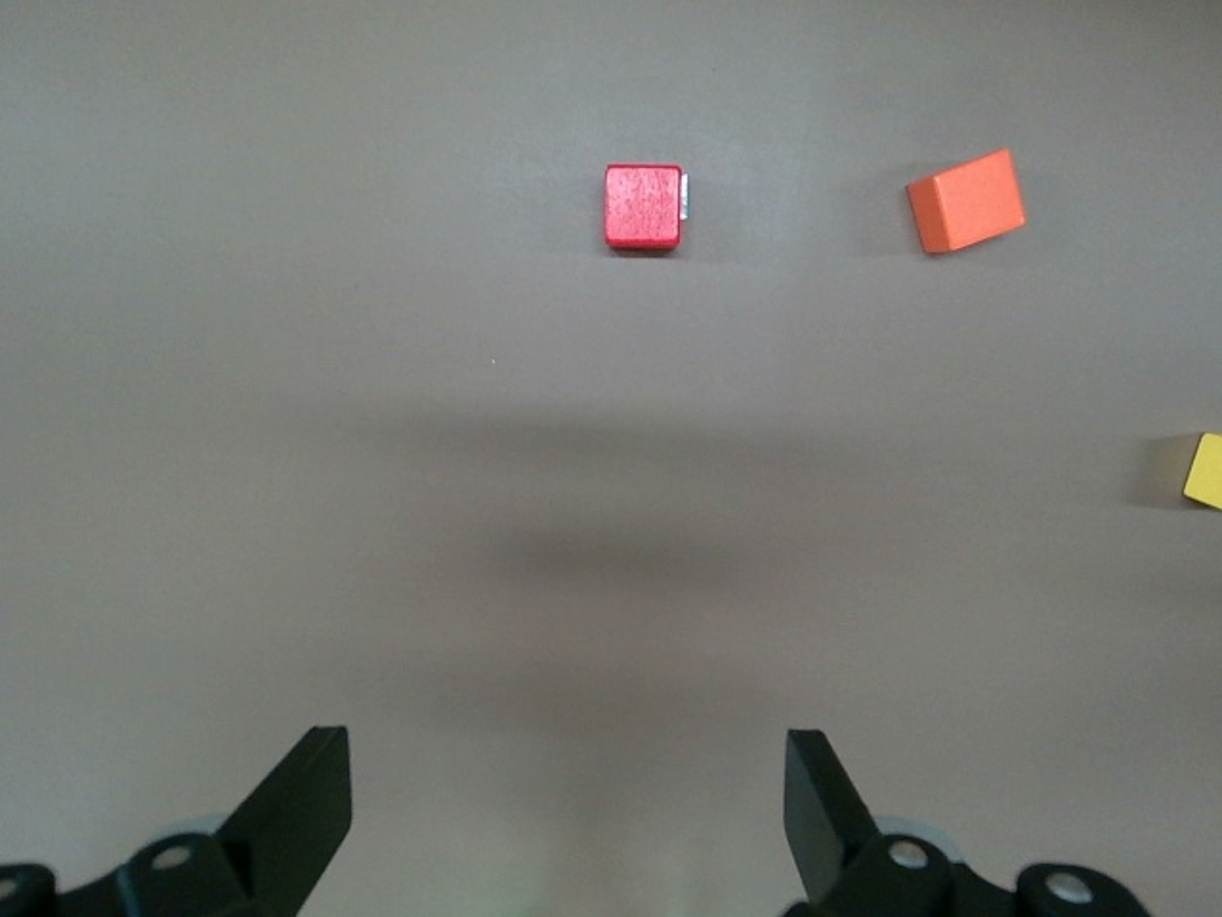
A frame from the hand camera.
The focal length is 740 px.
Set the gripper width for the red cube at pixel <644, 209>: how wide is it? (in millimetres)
55 mm.
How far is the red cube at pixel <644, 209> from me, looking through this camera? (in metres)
0.48 m.
